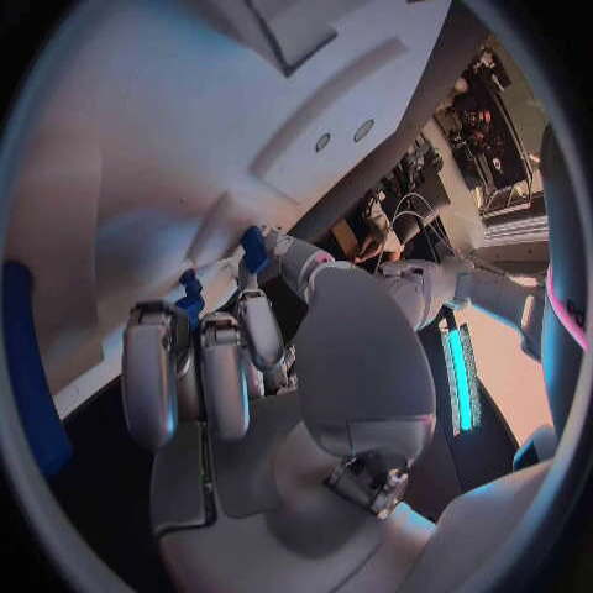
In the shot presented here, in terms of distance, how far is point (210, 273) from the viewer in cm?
15.8

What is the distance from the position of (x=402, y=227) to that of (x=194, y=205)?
147.7cm

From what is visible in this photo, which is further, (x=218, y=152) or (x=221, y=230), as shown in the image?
(x=221, y=230)

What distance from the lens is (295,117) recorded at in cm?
6.8

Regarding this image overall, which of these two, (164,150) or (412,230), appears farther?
(412,230)

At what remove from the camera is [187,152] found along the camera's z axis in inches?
1.83

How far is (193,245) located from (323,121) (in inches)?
3.91

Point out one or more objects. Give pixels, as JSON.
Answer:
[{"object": "white board", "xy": [148, 148]}]

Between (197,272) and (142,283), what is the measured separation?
56 millimetres

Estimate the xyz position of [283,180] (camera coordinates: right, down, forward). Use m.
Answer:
(-0.006, -0.062, 0.102)

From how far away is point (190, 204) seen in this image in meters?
0.069

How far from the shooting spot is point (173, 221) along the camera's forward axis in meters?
0.068

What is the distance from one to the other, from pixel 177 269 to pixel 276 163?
0.088 meters

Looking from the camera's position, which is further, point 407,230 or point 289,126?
point 407,230

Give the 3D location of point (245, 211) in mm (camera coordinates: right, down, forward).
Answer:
(-32, -47, 107)

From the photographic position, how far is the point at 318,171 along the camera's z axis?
0.126m

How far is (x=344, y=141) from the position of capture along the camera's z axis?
0.104m

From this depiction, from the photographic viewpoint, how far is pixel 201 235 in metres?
0.093
